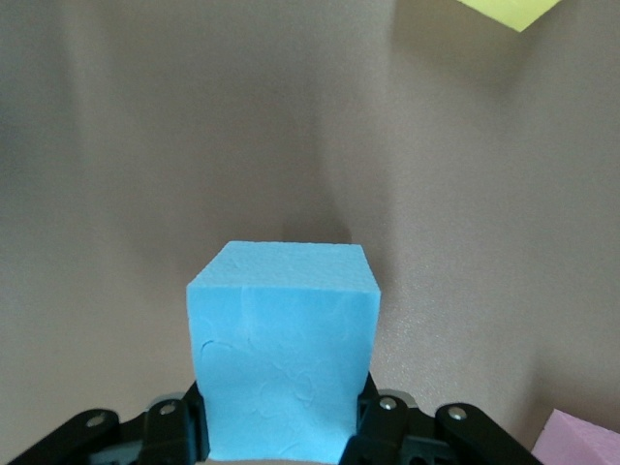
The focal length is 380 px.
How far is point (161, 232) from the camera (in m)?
0.186
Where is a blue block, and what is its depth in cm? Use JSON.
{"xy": [283, 314], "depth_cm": 10.9}
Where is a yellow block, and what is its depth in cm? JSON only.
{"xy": [524, 15], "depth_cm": 15.6}
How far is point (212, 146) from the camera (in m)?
0.180
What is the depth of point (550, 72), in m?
0.168
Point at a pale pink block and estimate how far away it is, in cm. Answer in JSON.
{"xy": [569, 440], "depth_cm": 17.3}
